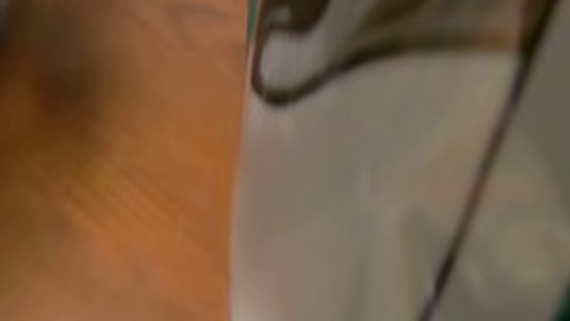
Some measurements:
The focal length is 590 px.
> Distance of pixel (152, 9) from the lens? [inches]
25.4 inches.
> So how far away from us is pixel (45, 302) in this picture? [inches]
19.2 inches.
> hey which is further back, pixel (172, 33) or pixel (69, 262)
Pixel (172, 33).
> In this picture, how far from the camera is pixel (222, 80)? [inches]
24.1 inches.
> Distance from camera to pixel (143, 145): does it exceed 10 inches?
Yes.
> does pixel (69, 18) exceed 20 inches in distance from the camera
Yes.
